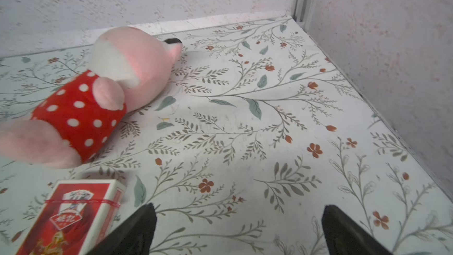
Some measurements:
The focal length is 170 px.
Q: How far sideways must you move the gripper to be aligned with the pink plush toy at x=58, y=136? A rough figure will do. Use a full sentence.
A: The off-center distance of the pink plush toy at x=58, y=136 from the gripper centerline is 6 in to the left.
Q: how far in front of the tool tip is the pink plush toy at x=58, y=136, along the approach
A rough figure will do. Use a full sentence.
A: For the fingertips to be even with the pink plush toy at x=58, y=136, the arm must advance 3 in.
